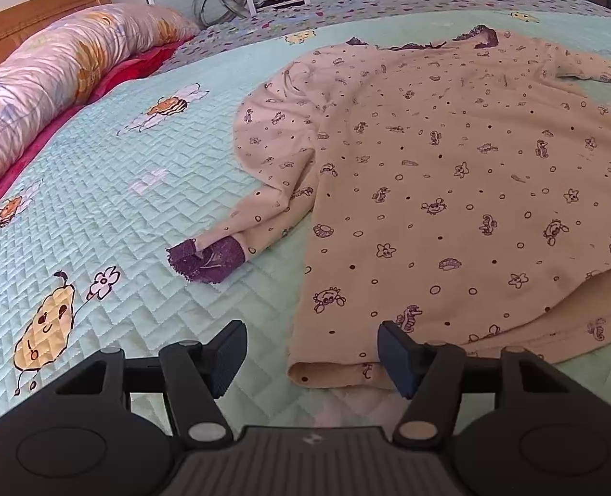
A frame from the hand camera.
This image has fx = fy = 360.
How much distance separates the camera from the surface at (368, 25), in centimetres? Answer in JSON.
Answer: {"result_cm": 70.4}
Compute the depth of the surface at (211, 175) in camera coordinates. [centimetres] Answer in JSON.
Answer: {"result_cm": 34.9}
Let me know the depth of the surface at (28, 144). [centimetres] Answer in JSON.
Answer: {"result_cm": 57.2}
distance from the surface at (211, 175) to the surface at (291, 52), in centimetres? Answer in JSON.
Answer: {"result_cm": 43.5}
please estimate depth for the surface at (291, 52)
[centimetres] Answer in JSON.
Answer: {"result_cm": 63.9}
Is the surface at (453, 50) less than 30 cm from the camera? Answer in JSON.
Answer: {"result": false}
